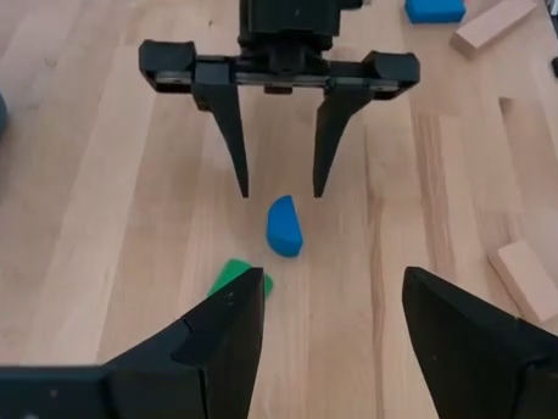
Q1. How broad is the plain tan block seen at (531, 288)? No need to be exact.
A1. 3 centimetres

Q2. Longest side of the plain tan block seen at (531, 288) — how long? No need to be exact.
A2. 6 centimetres

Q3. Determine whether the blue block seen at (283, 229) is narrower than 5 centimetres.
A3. yes

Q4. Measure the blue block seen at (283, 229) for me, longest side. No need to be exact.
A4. 4 centimetres

